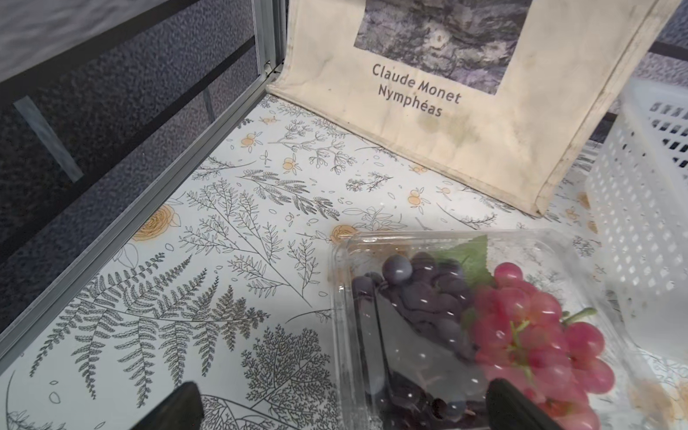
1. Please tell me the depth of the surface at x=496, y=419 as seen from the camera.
87 mm
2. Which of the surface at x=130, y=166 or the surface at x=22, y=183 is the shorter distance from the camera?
the surface at x=22, y=183
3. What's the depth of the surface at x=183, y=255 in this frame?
238 mm
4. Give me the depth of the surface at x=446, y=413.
133 mm
